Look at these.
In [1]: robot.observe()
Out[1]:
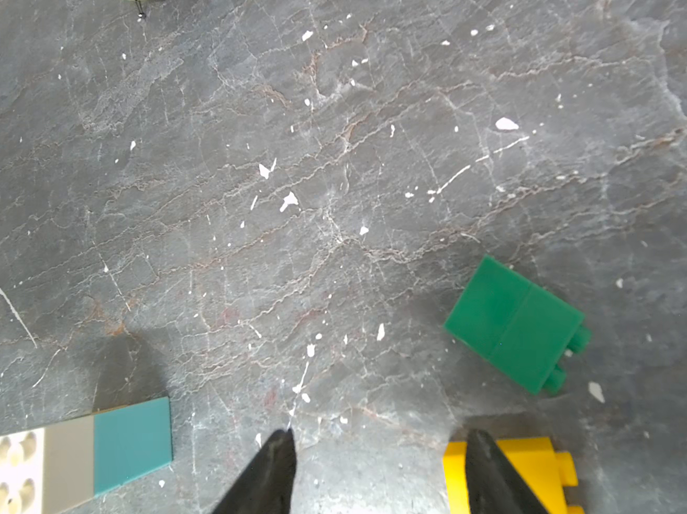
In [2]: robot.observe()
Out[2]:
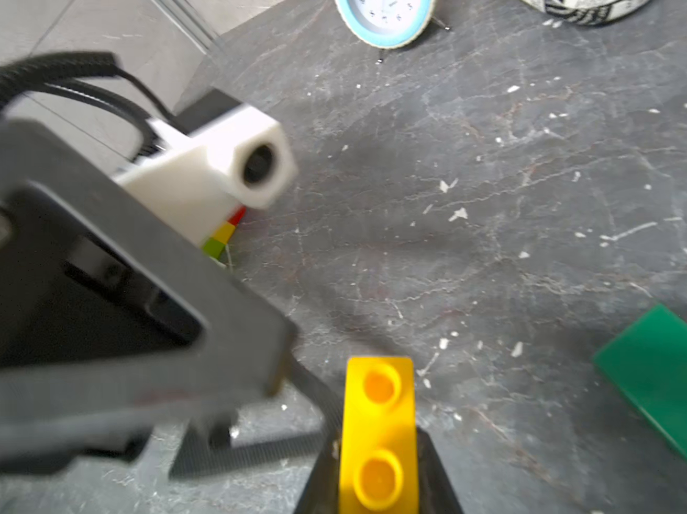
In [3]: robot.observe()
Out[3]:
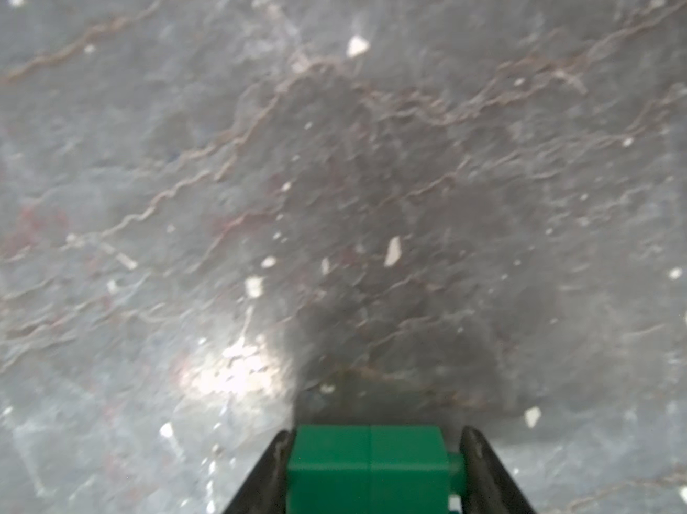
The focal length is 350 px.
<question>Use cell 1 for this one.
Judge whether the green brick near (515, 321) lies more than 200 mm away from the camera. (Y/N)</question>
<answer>N</answer>
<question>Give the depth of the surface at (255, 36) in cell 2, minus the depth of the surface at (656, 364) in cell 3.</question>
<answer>460 mm</answer>
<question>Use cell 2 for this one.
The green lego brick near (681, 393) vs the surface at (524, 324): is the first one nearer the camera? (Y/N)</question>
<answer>Y</answer>
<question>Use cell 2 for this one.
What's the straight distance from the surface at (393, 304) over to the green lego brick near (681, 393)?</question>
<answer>132 mm</answer>
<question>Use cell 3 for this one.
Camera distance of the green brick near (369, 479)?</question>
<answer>81 mm</answer>
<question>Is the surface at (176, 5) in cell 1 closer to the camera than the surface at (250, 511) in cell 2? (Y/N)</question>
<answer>N</answer>
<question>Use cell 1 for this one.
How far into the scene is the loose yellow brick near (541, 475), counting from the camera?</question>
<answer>113 mm</answer>
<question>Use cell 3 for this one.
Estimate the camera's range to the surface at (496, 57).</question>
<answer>75 mm</answer>
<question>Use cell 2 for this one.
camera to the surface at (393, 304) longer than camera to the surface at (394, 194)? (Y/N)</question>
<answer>N</answer>
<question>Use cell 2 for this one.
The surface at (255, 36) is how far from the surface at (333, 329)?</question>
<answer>499 mm</answer>
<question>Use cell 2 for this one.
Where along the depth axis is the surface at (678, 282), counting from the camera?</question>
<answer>128 mm</answer>
